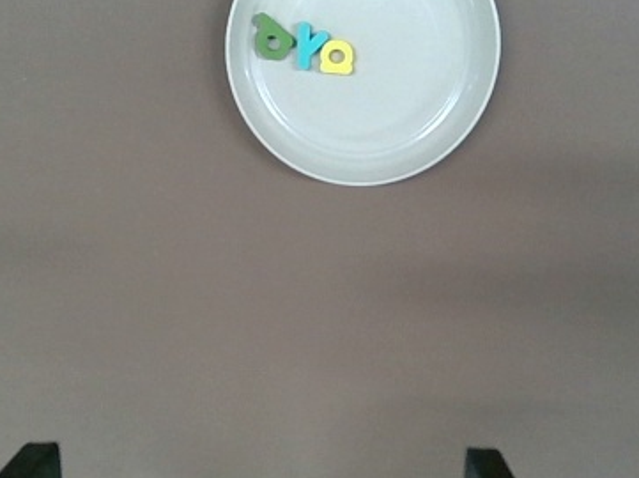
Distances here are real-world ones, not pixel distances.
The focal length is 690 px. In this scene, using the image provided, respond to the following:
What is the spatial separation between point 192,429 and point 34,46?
0.36 meters

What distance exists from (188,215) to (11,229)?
5.90 inches

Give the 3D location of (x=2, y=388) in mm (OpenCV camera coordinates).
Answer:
(-288, 136, 622)

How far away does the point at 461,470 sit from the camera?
0.65 meters

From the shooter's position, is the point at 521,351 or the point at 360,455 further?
the point at 360,455

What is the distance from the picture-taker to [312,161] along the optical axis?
52.7cm

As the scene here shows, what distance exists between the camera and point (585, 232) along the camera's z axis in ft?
1.84

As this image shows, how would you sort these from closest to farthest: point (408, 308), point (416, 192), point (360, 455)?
point (416, 192)
point (408, 308)
point (360, 455)

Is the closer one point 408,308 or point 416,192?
point 416,192

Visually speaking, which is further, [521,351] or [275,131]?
[521,351]

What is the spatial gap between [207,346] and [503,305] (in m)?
0.26

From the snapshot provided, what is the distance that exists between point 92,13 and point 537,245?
39.5cm

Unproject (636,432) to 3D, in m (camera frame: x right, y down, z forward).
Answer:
(0.290, 0.177, 0.631)

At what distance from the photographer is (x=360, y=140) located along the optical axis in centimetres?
53.1

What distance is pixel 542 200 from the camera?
0.55m

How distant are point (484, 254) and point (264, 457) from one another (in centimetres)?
27.9

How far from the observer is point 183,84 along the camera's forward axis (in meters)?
0.52

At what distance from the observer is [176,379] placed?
0.62 m

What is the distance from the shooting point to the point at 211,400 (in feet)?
2.05

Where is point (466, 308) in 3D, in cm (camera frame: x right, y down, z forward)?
(12.5, 5.9, 58.8)

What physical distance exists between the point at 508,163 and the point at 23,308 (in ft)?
1.40

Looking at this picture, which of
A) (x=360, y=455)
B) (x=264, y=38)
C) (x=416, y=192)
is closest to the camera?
(x=264, y=38)

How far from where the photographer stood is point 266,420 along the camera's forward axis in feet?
2.07
